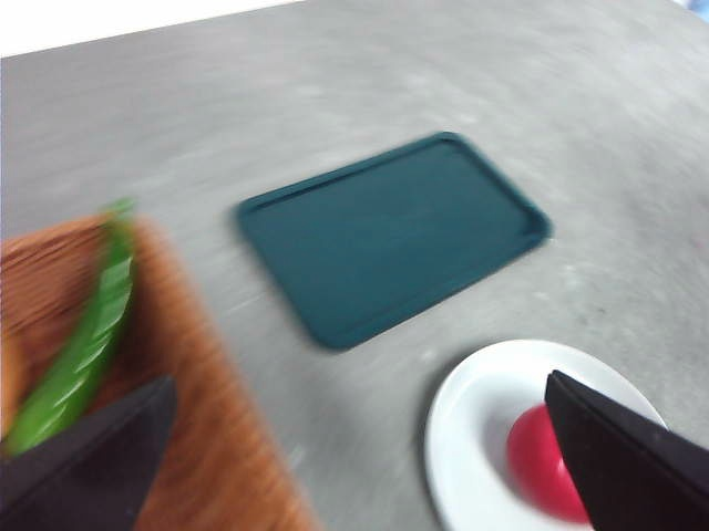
Shove the green pepper at (64, 392) away from the tomato at (543, 478): does it go left or right in this picture?
A: right
B: left
B

If grasping right here misses the green pepper at (64, 392), should the retry be further to the left or right in the camera view?
A: right
B: left
B

With y measured upward from the image's bottom edge, which of the green pepper at (64, 392) or the tomato at (543, 478) comes first when sorting by y ascending?
A: the green pepper
B: the tomato
B

